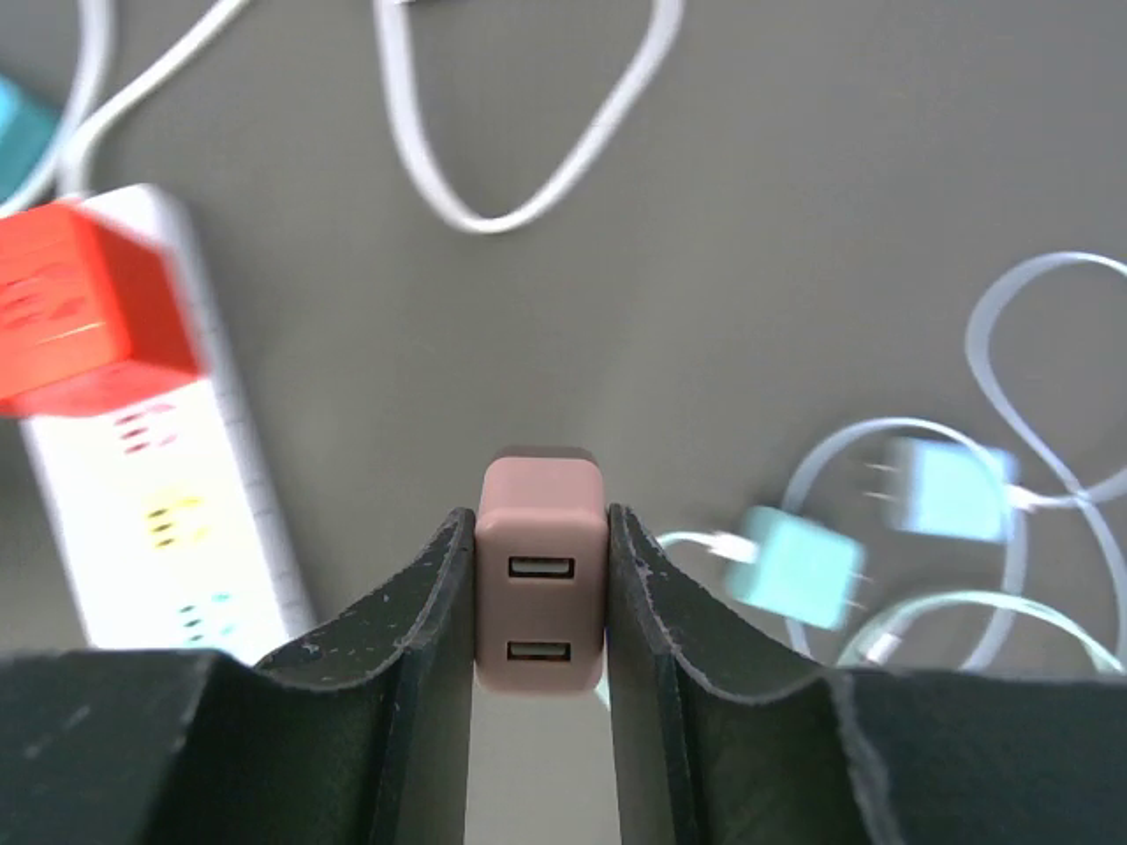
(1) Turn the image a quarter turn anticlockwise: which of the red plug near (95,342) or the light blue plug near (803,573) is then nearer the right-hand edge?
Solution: The light blue plug.
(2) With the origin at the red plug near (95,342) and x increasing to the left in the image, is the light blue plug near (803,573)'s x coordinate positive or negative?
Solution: Negative.
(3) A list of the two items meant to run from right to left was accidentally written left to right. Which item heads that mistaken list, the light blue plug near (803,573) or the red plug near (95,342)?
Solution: The red plug.
